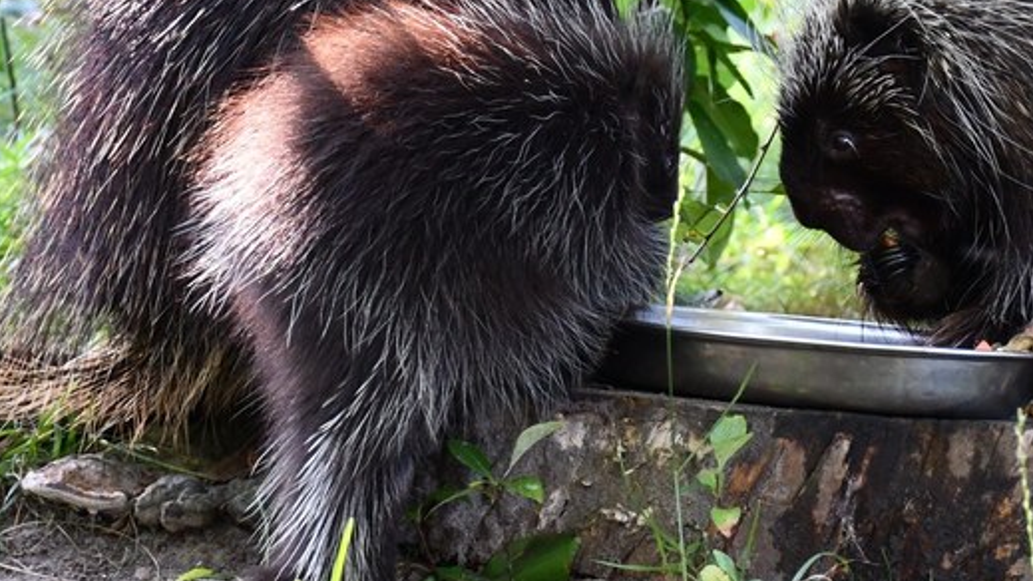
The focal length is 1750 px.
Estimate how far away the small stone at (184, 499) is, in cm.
277.7
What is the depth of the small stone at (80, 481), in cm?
277.5
